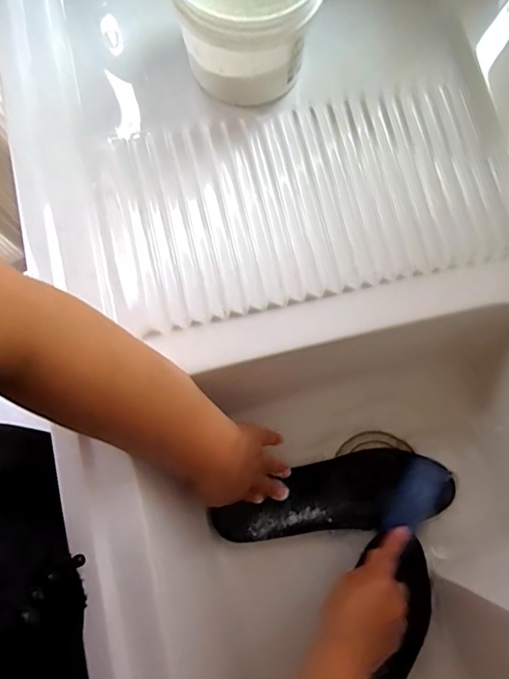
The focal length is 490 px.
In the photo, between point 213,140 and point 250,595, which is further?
point 250,595

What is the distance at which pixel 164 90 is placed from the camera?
1.668 ft

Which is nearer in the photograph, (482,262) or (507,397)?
(482,262)

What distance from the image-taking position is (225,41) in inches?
15.66

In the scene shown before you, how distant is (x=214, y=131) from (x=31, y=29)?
0.26m

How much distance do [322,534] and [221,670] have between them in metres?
0.17

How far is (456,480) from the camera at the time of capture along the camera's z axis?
551mm

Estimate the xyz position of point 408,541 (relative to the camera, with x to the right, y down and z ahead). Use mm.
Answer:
(168, 220, 506)

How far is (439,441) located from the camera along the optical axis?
561mm

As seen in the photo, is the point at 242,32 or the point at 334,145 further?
the point at 334,145

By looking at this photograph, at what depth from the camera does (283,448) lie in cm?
57.9

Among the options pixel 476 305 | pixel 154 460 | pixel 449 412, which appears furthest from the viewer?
pixel 449 412

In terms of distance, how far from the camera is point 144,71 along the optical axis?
1.723ft

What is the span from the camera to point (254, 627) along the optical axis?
49.4cm

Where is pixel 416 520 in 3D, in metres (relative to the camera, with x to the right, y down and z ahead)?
(0.184, 0.206, 0.529)

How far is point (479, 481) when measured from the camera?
538 millimetres

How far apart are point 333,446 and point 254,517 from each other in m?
0.12

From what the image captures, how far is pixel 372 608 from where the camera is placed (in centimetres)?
43.5

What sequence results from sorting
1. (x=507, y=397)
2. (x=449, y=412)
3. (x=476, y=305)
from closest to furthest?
(x=476, y=305)
(x=507, y=397)
(x=449, y=412)

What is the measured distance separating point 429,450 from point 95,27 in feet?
1.97

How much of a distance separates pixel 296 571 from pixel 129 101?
1.914 feet

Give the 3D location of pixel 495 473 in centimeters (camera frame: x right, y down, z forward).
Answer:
(27.3, 15.3, 52.8)

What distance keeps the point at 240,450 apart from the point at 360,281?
0.18m
